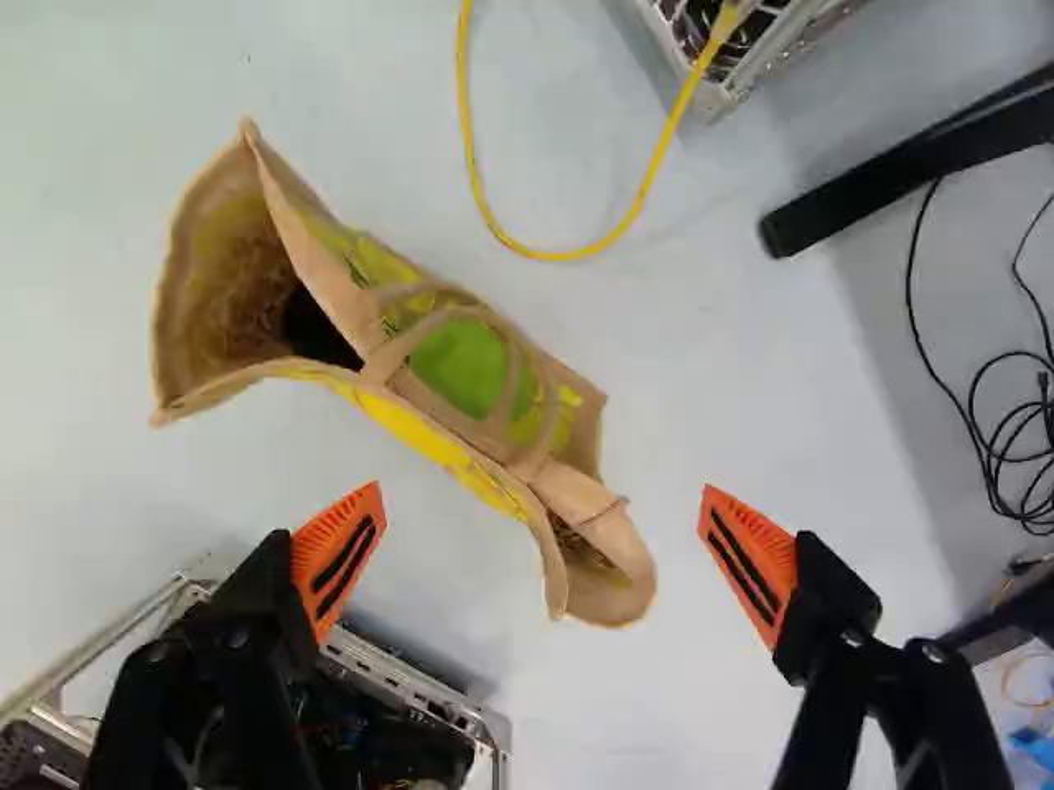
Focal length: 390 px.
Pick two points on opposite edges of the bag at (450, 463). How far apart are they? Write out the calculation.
True span ≈ 45.0 cm
Endpoints: (170, 248), (643, 612)
Span in pixels = √((643 - 170)² + (612 - 248)²) = 597 px
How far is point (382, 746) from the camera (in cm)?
55.8
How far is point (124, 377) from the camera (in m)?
0.554
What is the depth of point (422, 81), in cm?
51.1
